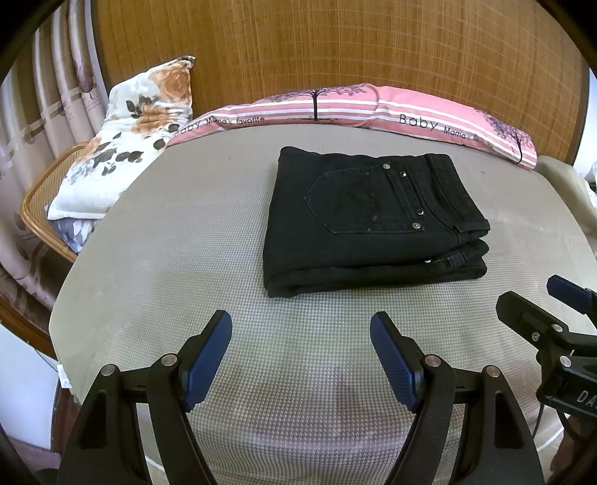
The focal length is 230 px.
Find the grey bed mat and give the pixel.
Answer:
(168,261)

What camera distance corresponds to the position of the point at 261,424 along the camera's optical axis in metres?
0.149

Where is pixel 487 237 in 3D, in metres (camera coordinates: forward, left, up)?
(0.250, -0.273, 0.026)

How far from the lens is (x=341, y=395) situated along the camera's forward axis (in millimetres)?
161

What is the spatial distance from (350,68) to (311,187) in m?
0.512

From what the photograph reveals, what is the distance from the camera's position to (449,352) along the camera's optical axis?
0.554 feet

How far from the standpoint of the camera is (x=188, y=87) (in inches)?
22.09

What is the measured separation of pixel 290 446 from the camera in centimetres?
13.5

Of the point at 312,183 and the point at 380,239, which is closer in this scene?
the point at 380,239

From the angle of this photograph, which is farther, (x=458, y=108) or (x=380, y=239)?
(x=458, y=108)

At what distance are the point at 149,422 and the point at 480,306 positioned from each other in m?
0.361

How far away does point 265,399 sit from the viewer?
163mm

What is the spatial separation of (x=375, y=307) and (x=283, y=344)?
0.093 meters

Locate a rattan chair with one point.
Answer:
[37,209]

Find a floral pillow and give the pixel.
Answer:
(127, 142)

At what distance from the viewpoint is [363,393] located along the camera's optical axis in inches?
6.28

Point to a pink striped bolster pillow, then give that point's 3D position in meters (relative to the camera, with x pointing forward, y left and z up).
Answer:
(373,108), at (0.416, -0.165, 0.323)

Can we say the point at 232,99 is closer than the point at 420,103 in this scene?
No

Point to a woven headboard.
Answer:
(336, 49)

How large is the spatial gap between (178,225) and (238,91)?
55.6cm

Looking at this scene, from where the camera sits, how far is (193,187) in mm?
370

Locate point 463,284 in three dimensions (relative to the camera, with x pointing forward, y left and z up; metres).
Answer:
(0.212, -0.186, -0.033)
